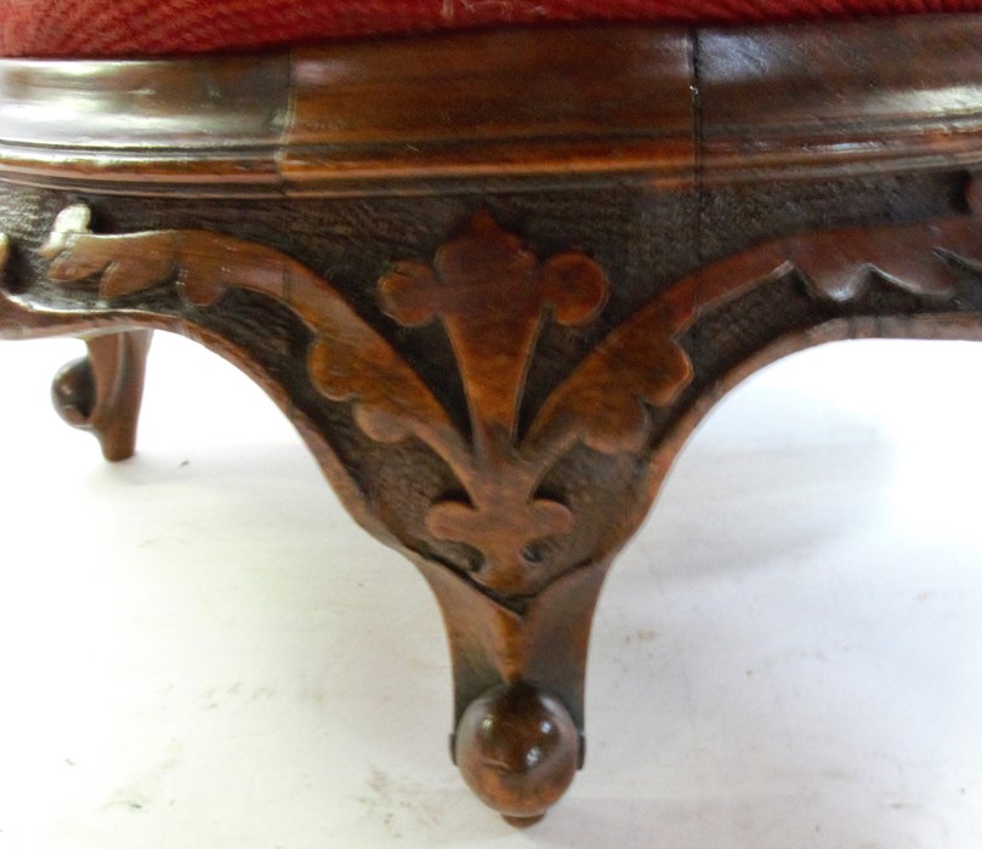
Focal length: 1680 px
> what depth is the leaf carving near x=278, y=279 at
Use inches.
Approximately 15.2 in.
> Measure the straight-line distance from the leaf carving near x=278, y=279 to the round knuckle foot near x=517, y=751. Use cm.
Estimated: 12.6 cm.
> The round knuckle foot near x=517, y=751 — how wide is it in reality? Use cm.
About 3.0 cm.
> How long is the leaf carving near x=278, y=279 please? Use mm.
It's 106 mm long.
